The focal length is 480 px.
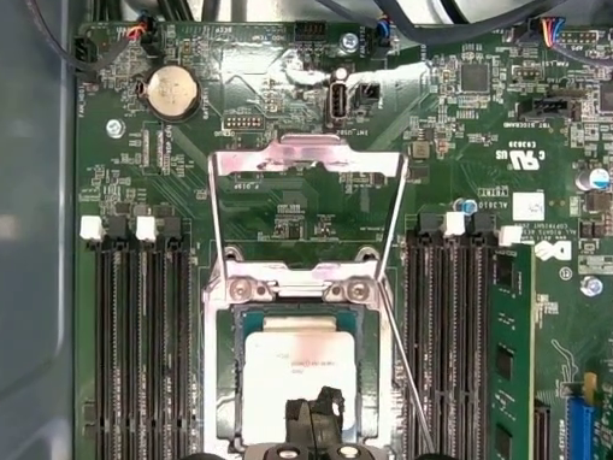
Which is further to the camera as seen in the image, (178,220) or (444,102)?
(444,102)

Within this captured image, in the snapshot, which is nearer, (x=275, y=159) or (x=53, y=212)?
(x=275, y=159)

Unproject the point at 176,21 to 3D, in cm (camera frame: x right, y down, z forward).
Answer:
(-5.4, -8.6, 19.2)

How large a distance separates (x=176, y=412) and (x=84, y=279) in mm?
65

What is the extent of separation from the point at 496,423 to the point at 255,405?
0.10 meters

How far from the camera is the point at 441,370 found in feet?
0.65

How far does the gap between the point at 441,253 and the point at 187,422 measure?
0.12 meters

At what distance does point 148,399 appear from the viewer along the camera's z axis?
0.626 feet

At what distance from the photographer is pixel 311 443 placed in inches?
4.96

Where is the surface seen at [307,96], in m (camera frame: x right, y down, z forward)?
(0.000, -0.055, 0.196)

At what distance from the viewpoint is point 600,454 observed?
0.19m

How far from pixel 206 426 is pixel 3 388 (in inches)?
3.11

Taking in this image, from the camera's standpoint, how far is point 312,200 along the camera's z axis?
0.645 feet

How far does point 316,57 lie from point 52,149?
0.363ft

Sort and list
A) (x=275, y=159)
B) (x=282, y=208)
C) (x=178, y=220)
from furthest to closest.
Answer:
(x=282, y=208) → (x=178, y=220) → (x=275, y=159)

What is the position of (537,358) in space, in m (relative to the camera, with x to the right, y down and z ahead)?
(0.096, 0.054, 0.204)

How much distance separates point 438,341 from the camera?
19.7 cm

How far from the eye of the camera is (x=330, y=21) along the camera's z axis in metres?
0.20

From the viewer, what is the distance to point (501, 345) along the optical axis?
0.19 metres

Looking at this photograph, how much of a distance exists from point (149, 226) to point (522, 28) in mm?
170

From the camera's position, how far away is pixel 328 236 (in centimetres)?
19.7

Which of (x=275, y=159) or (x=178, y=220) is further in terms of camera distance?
(x=178, y=220)

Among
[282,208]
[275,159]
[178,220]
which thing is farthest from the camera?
[282,208]
